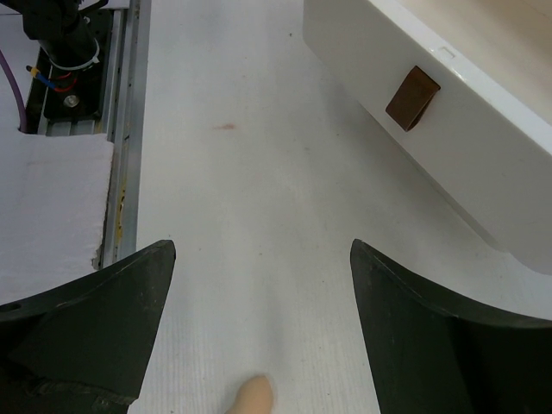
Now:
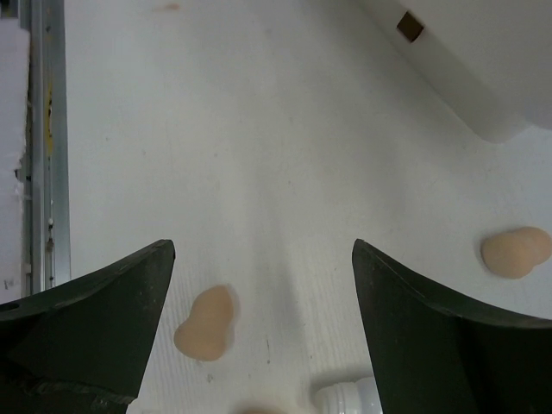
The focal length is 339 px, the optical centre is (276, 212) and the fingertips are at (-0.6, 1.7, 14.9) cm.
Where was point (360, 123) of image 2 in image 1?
[385, 230]
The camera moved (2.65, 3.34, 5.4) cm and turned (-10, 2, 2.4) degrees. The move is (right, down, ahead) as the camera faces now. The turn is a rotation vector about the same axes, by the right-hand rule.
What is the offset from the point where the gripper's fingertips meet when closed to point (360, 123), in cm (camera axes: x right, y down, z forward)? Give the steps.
In image 1: (385, 230)
Lens distortion: small
Without the rotation = (385, 230) rotated by (10, -2, -2.4) degrees = (372, 166)
Shift in y = 166 - 123 = 43 px
Pixels from centre = 166 - 212 = -46 px
Depth = (focal length * move down - pixels from centre * move ahead) / shift = (339 * 3.34 - (-46) * 5.4) / 43 = (1132.26 - (-248.4)) / 43 = 1380.66 / 43 = 32.1 cm
Right of the camera = (x - centre x) * depth / focal length = (360 - 276) * 32.1 / 339 = 8.0 cm
Down from the camera = (y - centre y) * depth / focal length = (123 - 212) * 32.1 / 339 = -8.4 cm
From the fingertips = (right, down, depth) - fingertips = (8.0, -8.4, 32.1) - (-0.6, 1.7, 14.9) = (8.6, -10.1, 17.2) cm
Would closing now pinch that exact spot? no
